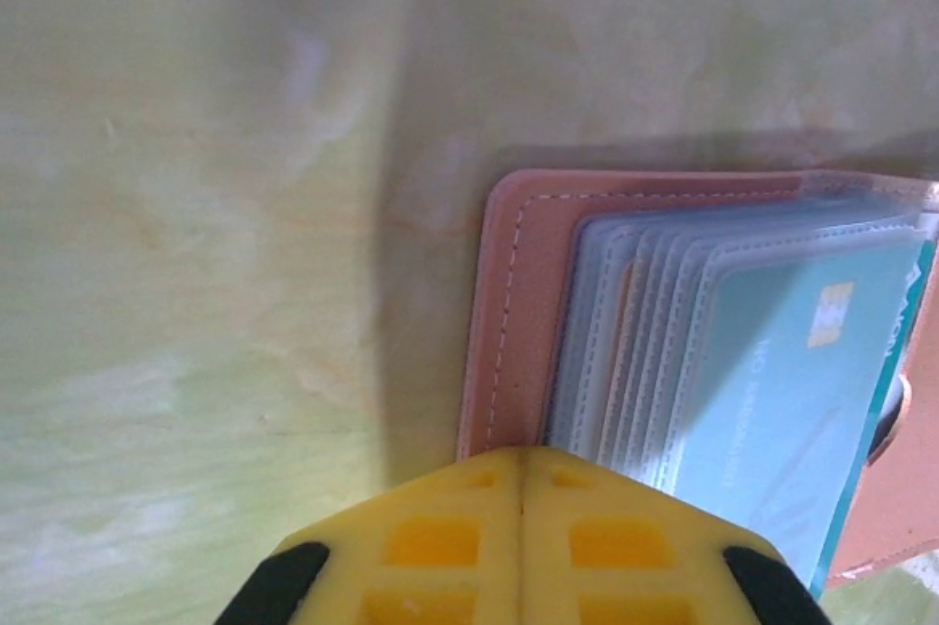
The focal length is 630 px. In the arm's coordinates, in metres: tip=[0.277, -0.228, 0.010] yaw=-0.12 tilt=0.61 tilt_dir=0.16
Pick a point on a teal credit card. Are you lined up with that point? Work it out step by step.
Teal credit card: pixel (769, 437)
Going straight down, the gripper lands at: (521, 441)
Gap right in the image ~ 0.035 m
Gap up in the image ~ -0.002 m
Image right, in the arm's axes = (cos(yaw), sin(yaw)) = (cos(-0.12), sin(-0.12)) = (0.993, -0.120)
Image up, in the arm's axes = (-sin(yaw), cos(yaw)) = (0.120, 0.993)
Move = gap right * image right + gap up * image up = 0.035 * (0.993, -0.120) + (-0.002) * (0.120, 0.993) = (0.035, -0.006) m
New position = tip + move = (0.277, -0.228) + (0.035, -0.006) = (0.312, -0.234) m
Length of the move = sqrt(0.035**2 + (-0.006)**2) = 0.036 m
Lined up (within 0.02 m)? 0.036 >= 0.02, so no
